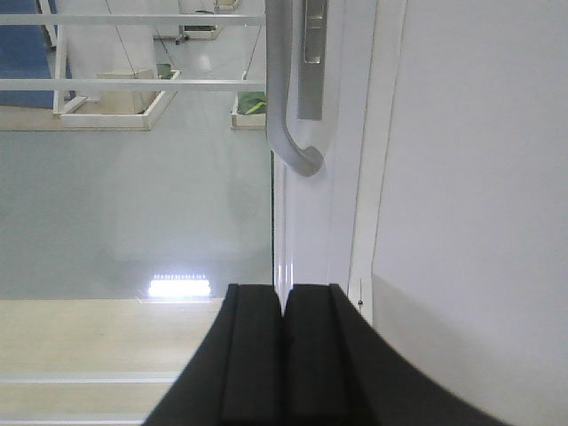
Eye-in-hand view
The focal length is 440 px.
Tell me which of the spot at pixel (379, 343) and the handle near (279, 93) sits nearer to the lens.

The spot at pixel (379, 343).

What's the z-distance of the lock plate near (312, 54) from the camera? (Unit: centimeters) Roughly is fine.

Roughly 47 cm.

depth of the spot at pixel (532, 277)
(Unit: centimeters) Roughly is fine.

Roughly 64 cm.

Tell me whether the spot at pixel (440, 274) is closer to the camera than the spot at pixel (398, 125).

No.

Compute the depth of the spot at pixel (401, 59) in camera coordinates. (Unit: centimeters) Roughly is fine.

Roughly 49 cm.

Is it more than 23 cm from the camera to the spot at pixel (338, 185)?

Yes.

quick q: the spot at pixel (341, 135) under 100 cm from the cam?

Yes.

